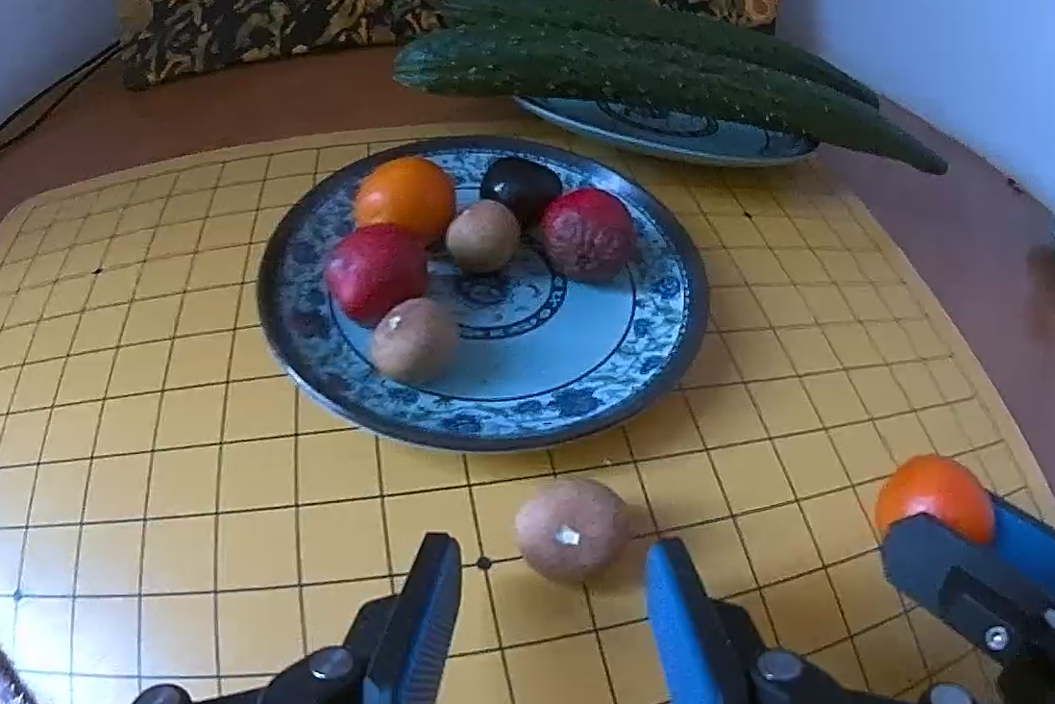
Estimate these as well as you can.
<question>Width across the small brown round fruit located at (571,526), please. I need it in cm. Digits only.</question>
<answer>2.6</answer>
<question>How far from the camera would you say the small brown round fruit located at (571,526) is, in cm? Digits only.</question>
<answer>12.8</answer>
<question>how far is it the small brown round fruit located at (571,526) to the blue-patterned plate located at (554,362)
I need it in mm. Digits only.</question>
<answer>66</answer>
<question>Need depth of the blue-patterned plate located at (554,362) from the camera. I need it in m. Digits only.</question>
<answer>0.181</answer>
